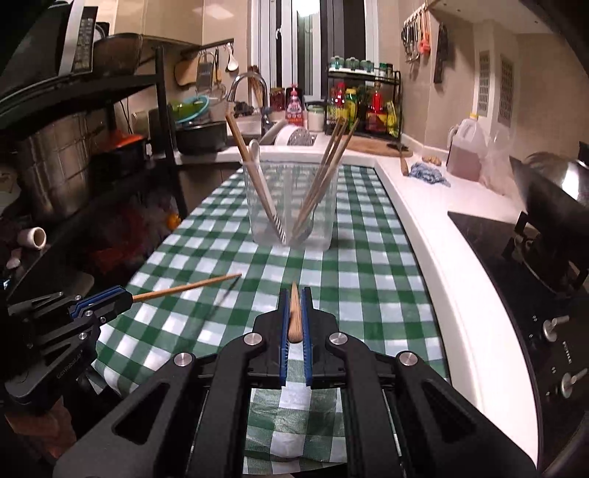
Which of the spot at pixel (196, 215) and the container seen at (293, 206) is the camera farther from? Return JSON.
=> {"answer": "spot at pixel (196, 215)"}
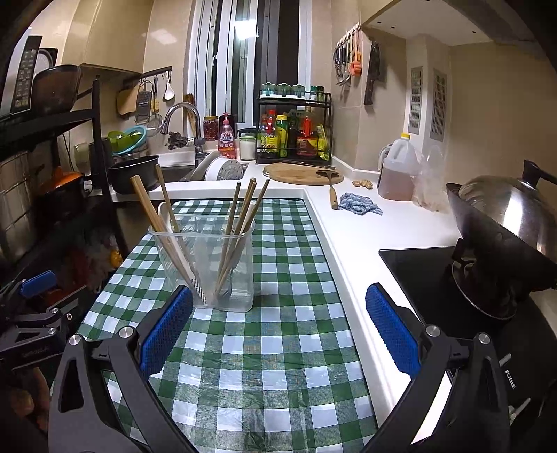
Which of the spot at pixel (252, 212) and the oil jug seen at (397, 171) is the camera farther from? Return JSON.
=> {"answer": "oil jug seen at (397, 171)"}
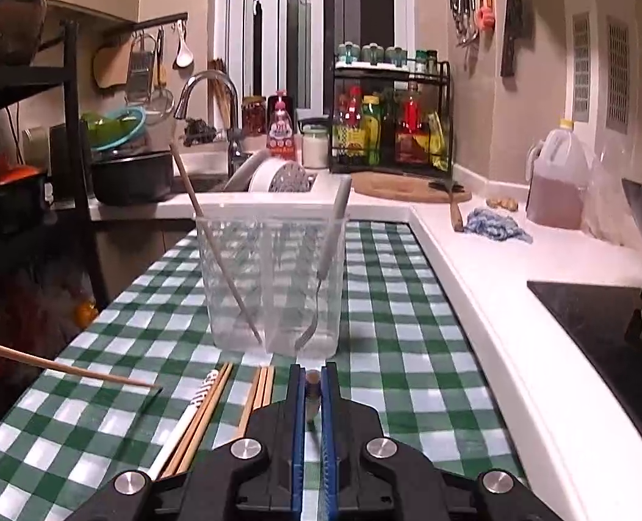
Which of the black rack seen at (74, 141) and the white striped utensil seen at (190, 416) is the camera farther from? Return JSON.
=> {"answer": "black rack"}
